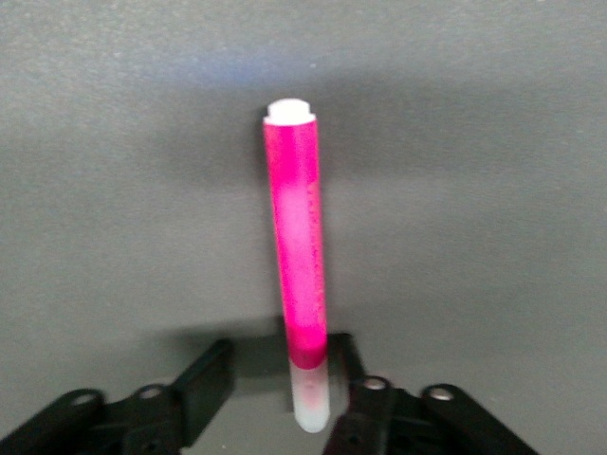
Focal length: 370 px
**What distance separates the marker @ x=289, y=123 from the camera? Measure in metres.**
Roughly 0.110 metres.

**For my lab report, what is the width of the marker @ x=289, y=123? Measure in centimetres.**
1.6 centimetres, roughly.

